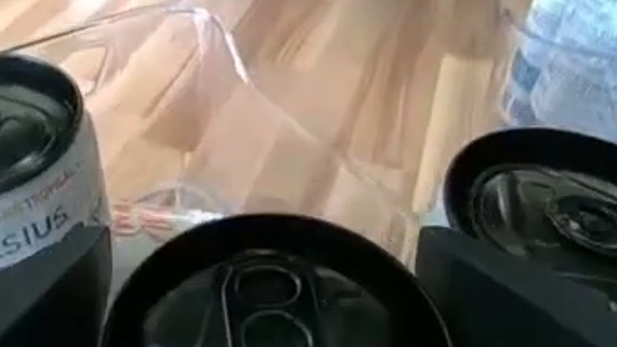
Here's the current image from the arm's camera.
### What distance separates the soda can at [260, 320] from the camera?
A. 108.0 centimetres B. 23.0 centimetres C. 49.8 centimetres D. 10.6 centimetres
D

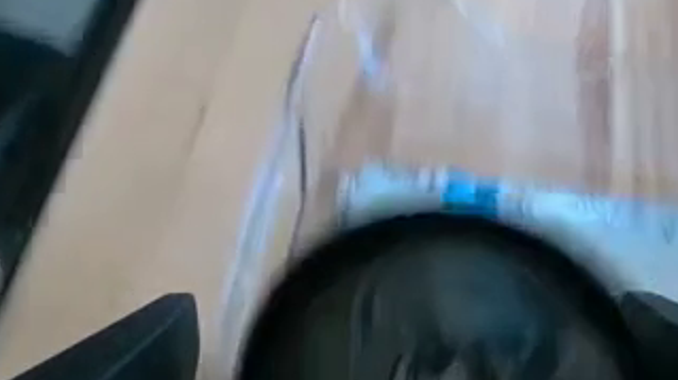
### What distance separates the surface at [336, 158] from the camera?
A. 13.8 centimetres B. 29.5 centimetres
B

